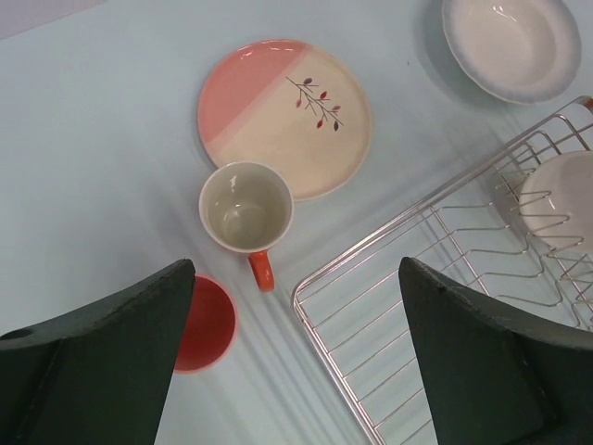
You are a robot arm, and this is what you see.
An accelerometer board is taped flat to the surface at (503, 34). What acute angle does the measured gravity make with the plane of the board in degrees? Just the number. 89
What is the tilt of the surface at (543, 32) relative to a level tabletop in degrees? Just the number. 38
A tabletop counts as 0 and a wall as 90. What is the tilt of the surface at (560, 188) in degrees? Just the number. 56
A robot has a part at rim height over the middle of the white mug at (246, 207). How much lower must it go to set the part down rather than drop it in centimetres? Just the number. 9.6
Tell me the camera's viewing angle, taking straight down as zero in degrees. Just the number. 14
